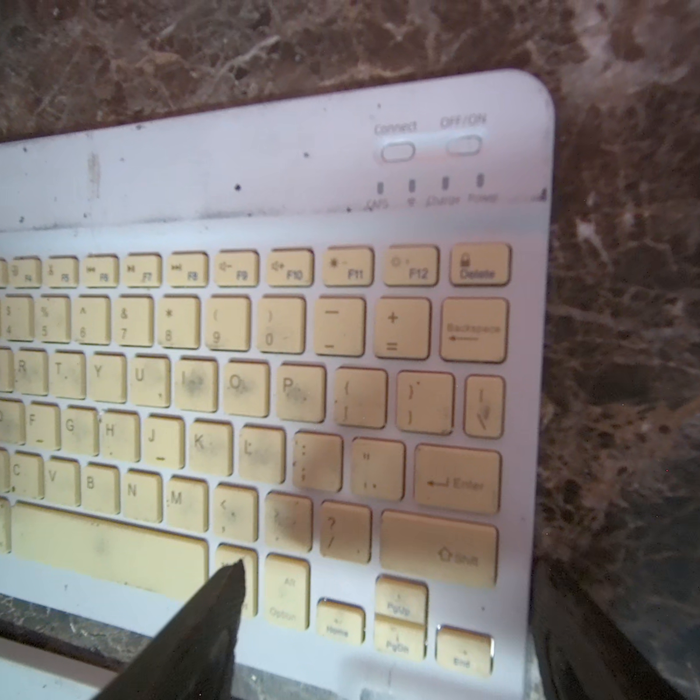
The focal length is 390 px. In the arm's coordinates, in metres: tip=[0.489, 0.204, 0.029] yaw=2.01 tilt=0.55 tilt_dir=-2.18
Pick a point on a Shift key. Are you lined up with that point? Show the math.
Shift key: at (430, 548)
Going straight down, the gripper lands at: (393, 572)
Error right in the picture ≈ 0.010 m
Error up in the picture ≈ 0.006 m
Picture right, in the arm's axes = (cos(yaw), sin(yaw)) = (cos(2.01), sin(2.01)) = (-0.425, 0.905)
Picture up, in the arm's axes = (-sin(yaw), cos(yaw)) = (-0.905, -0.425)
Move = error right × picture right + error up × picture up = 0.010 × (-0.425, 0.905) + 0.006 × (-0.905, -0.425) = (-0.010, 0.007) m
New position = tip + move = (0.489, 0.204) + (-0.010, 0.007) = (0.479, 0.211) m
Length of the move = √((-0.010)² + 0.007²) = 0.012 m
Lined up (within 0.02 m)? 0.012 < 0.02, so yes
